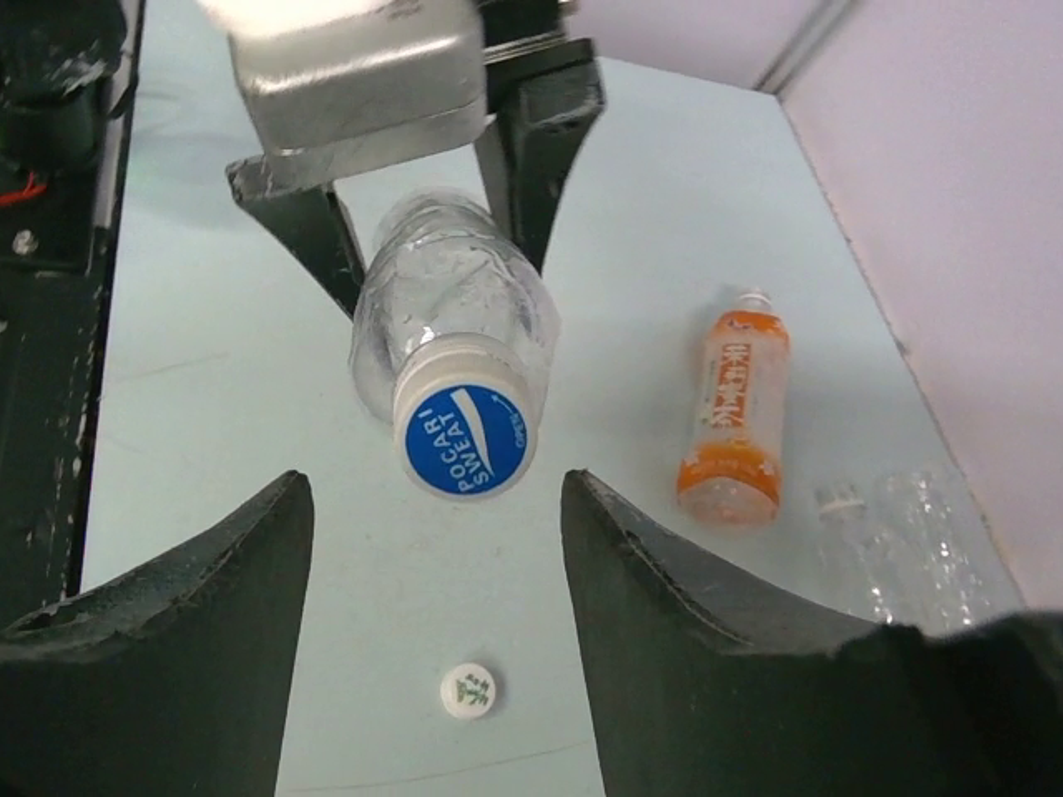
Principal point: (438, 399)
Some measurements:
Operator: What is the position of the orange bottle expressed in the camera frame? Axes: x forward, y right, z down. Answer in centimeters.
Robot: (47.1, 19.1, 5.2)
